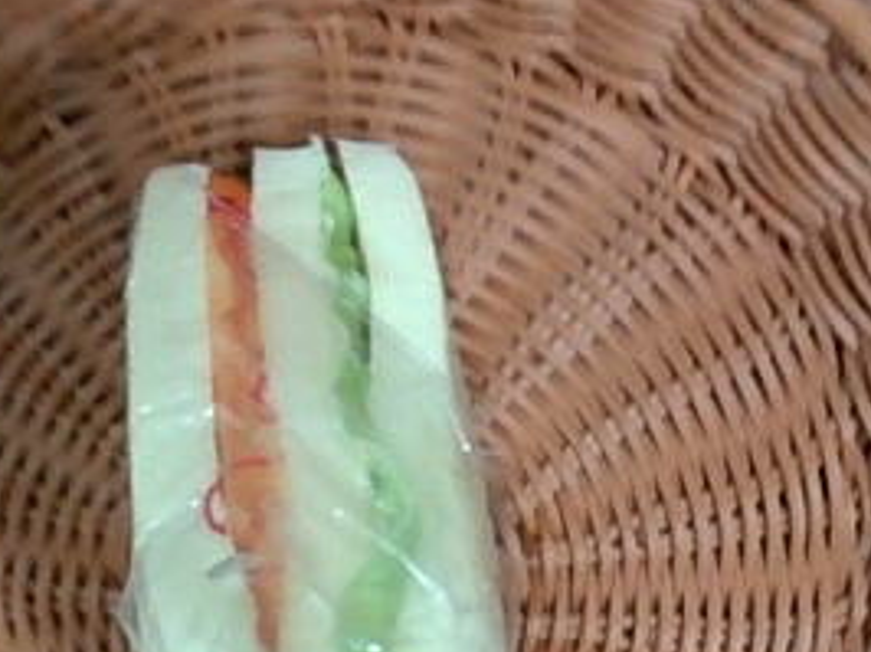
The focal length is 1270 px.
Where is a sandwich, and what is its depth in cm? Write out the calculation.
Location: (312, 614)
Edge pixels: (130, 627), (495, 597)
Size in pixels = √((495 - 130)² + (627 - 597)²) = 366 px
Real size ≈ 4.5 cm
Depth = focal length × real size / size in pixels = 1270 × 4.5 / 366 = 15.6 cm
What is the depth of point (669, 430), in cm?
25.1
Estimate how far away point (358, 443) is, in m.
0.164
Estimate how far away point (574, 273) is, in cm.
24.7
